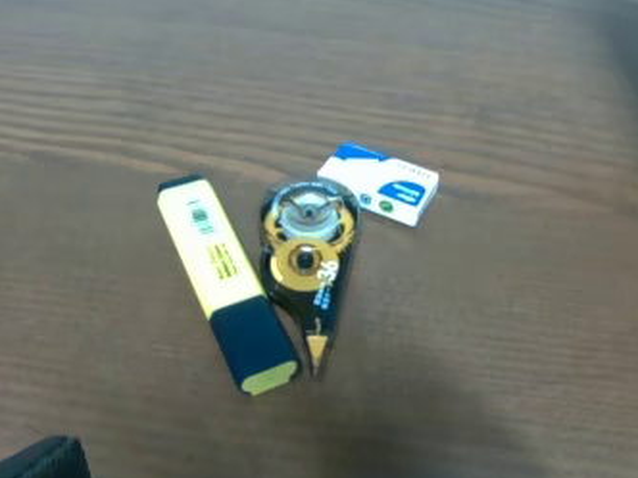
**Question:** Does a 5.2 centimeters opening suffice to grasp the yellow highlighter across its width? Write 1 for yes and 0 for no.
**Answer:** 1

